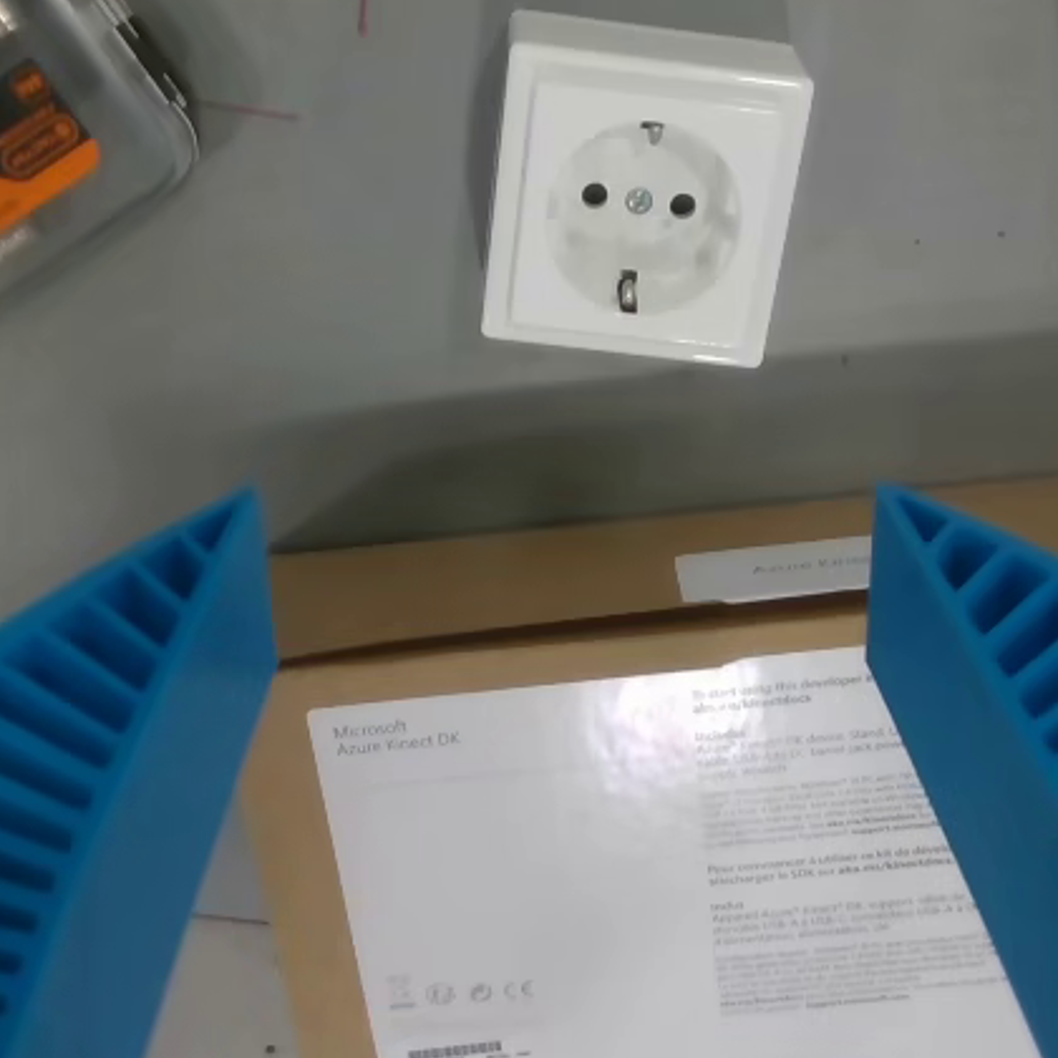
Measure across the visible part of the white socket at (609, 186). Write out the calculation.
Real size: about 6.0 cm
Endpoints: (496, 173), (789, 208)
Apparent size = sqrt((789 - 496)^2 + (208 - 173)^2) = 295 px
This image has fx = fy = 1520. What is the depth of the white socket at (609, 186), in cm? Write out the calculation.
Depth = focal length * real size / apparent size = 1520 * 6.0 / 295 = 30.9 cm
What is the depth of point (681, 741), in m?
0.351
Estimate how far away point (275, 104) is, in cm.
34.9
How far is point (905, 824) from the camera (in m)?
0.361
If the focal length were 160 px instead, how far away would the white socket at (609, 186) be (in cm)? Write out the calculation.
Depth = focal length * real size / apparent size = 160 * 6.0 / 295 = 3.3 cm
